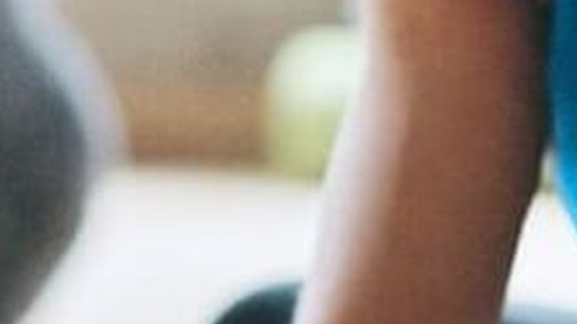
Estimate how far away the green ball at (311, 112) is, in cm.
352.4
